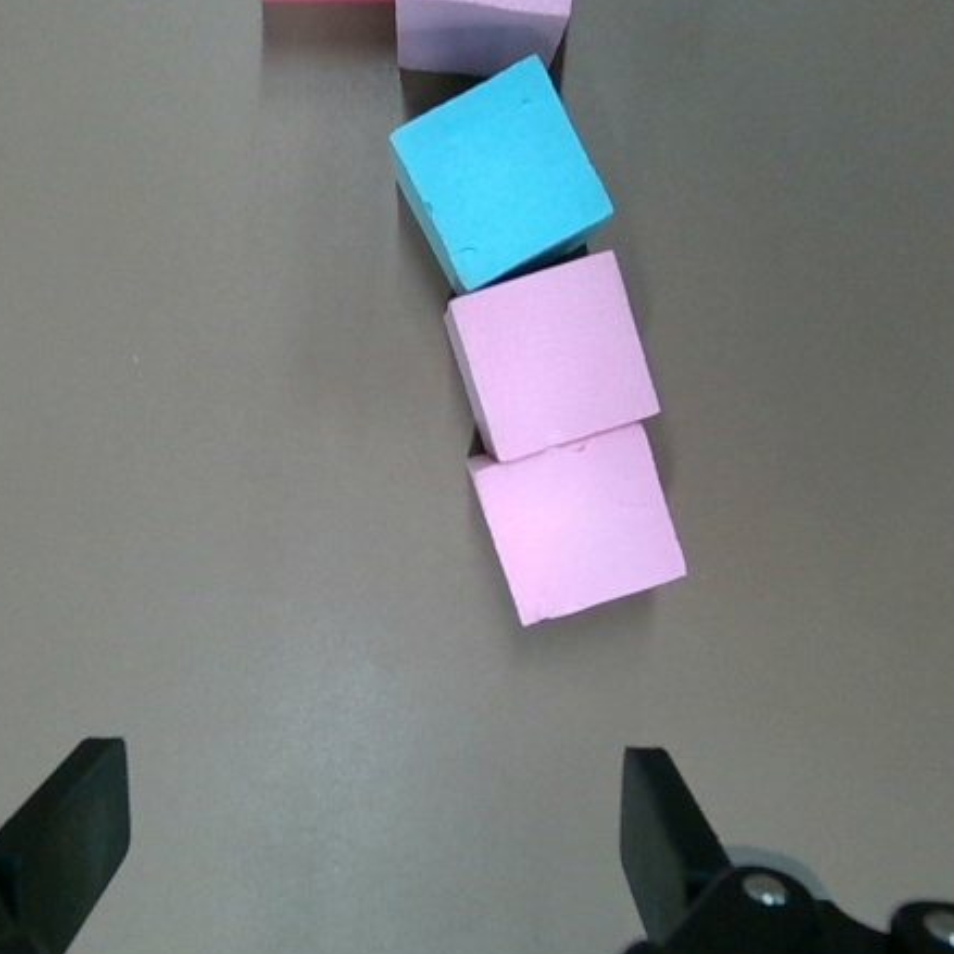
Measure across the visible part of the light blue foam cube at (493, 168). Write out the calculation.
Real size ≈ 6.3 cm
Opposite edges: (458, 97), (539, 261)
Size in the image = √((539 − 458)² + (261 − 97)²) = 183 px
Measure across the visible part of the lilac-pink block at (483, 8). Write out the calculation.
Real size ≈ 6.0 cm
Opposite edges: (396, 8), (570, 8)
Size in the image = 570 − 396 = 174 px
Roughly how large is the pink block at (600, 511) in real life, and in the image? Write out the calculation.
Real size ≈ 6.2 cm
Opposite edges: (497, 543), (661, 493)
Size in the image = √((661 − 497)² + (543 − 493)²) = 171 px
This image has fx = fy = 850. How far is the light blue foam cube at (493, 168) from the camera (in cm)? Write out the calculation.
Distance from the camera = focal length × real size / size in the image = 850 × 6.3 / 183 = 29.3 cm
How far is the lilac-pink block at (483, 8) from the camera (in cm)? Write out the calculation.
Distance from the camera = focal length × real size / size in the image = 850 × 6.0 / 174 = 29.3 cm
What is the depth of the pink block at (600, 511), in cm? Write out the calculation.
Distance from the camera = focal length × real size / size in the image = 850 × 6.2 / 171 = 30.8 cm
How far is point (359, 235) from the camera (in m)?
0.35
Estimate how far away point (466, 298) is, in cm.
29.3
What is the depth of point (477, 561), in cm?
36.6
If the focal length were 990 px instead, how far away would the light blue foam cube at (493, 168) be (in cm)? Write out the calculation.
Distance from the camera = focal length × real size / size in the image = 990 × 6.3 / 183 = 34.1 cm
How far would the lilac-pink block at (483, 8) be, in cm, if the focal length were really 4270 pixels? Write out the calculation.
Distance from the camera = focal length × real size / size in the image = 4270 × 6.0 / 174 = 147.2 cm
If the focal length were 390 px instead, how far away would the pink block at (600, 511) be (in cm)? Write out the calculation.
Distance from the camera = focal length × real size / size in the image = 390 × 6.2 / 171 = 14.1 cm
